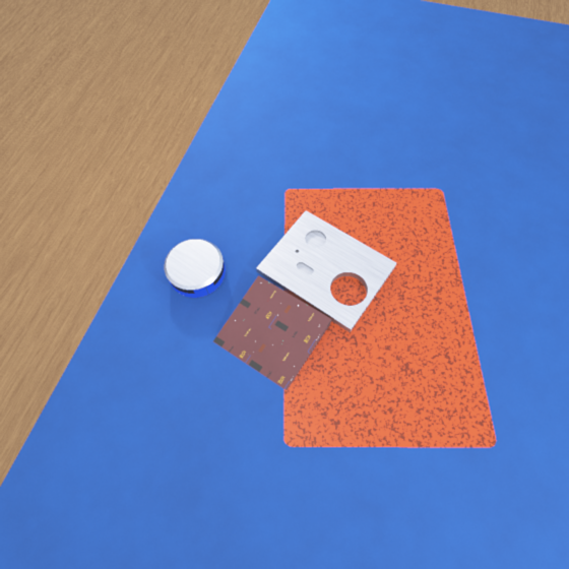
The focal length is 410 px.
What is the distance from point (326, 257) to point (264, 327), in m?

Approximately 0.143 m

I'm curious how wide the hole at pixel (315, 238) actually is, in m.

Approximately 0.033 m

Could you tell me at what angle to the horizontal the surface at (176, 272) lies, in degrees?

Approximately 0°

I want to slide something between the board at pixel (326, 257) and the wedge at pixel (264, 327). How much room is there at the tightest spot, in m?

Approximately 0.005 m

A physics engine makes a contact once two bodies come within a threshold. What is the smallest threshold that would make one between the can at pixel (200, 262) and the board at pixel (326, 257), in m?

Approximately 0.047 m

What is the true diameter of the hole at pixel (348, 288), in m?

Approximately 0.054 m

